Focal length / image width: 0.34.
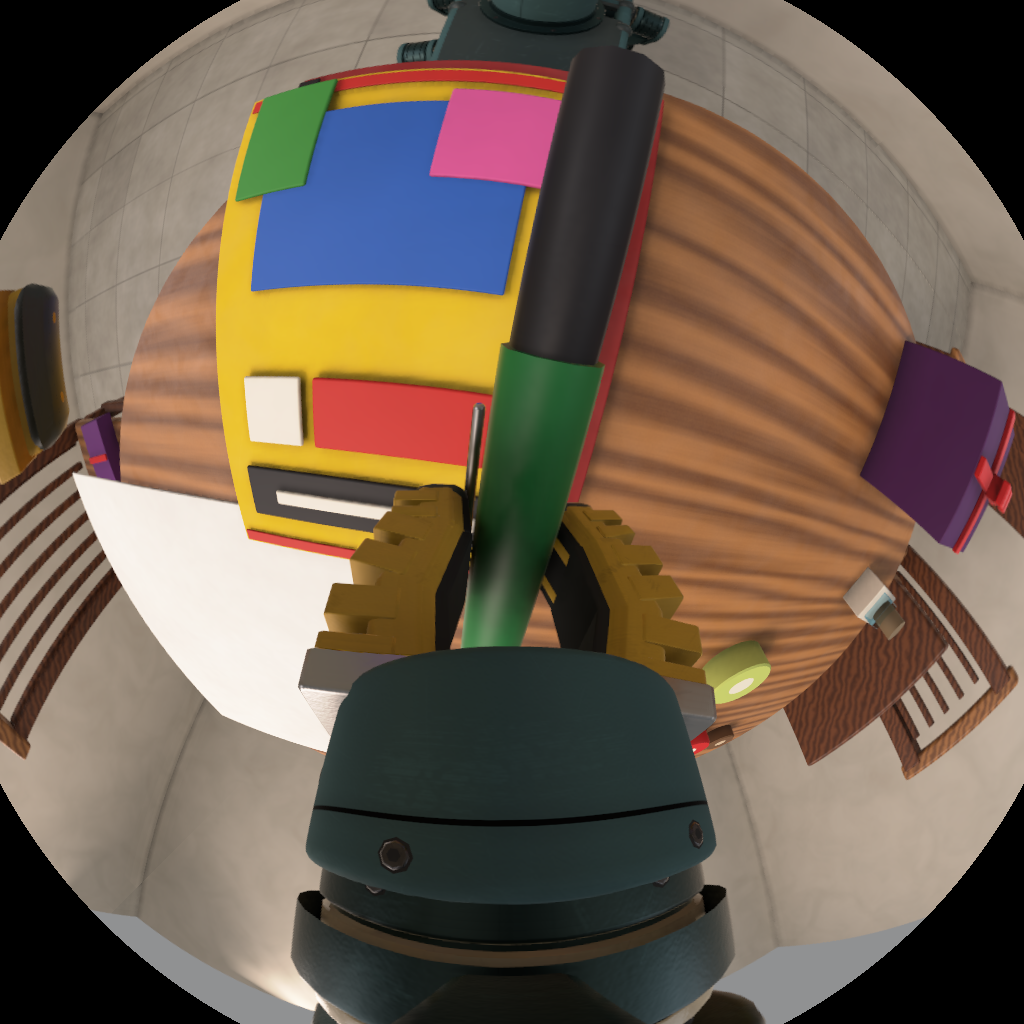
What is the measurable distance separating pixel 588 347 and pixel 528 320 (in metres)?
0.014

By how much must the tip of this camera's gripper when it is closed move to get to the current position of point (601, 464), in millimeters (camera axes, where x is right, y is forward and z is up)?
(71, 146, 50)

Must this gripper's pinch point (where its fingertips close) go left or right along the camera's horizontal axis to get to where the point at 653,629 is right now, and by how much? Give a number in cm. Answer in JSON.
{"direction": "right", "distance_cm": 3.4}

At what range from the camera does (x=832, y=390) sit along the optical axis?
219mm

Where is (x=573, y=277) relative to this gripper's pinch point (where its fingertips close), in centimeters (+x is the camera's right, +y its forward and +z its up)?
(1.4, -5.9, 6.0)

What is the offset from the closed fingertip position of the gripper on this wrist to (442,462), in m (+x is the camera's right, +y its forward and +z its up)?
(-0.043, 0.105, 0.045)

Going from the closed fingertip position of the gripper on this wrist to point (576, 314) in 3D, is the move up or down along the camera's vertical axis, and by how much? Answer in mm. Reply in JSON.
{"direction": "up", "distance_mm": 53}

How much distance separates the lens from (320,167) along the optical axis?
0.368 ft

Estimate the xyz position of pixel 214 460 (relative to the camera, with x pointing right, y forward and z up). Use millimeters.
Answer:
(-286, 248, 49)

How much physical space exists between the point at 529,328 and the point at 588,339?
0.51 inches

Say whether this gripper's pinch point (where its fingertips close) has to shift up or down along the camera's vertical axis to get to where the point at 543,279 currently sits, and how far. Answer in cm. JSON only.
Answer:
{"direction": "up", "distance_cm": 6.0}

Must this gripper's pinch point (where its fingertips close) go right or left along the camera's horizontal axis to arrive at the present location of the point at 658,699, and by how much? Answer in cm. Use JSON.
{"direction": "right", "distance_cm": 2.3}

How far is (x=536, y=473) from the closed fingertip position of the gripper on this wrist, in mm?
41

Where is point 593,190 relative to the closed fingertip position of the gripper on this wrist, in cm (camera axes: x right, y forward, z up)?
(1.7, -7.2, 7.5)

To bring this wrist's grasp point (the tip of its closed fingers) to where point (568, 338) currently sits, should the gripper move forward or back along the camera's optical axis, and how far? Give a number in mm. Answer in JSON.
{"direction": "back", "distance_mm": 51}

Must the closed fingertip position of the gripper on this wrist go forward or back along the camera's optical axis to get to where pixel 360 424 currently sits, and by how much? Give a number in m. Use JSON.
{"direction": "forward", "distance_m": 0.088}

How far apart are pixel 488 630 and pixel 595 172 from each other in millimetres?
135

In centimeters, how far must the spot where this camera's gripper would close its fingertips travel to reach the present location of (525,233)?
17.3

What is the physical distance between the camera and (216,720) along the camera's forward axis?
189.5 centimetres

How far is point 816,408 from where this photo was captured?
0.230 meters
